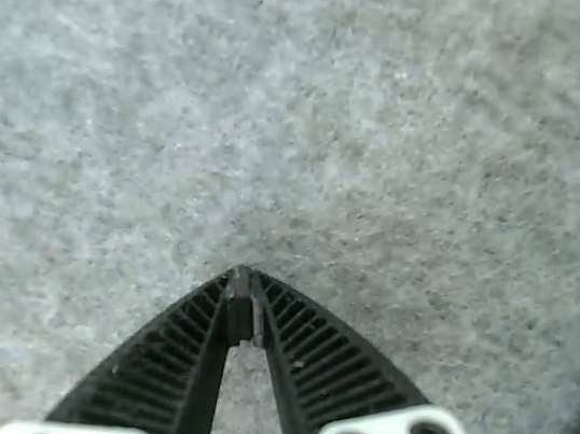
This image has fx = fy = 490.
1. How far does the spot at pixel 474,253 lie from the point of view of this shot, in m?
0.121
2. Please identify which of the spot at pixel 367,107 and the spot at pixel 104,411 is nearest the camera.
spot at pixel 104,411
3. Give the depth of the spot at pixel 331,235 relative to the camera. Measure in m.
0.118
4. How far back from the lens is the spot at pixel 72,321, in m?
0.121
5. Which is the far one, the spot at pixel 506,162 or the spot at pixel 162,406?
spot at pixel 506,162
